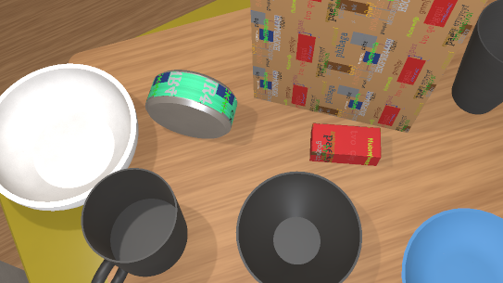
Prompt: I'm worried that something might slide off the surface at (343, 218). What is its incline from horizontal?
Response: about 49 degrees

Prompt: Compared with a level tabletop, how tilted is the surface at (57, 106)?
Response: about 38 degrees

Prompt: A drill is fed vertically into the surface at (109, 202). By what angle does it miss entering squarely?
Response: about 89 degrees

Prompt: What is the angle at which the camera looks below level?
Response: about 68 degrees

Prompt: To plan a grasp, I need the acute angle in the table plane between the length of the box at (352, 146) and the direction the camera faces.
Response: about 82 degrees

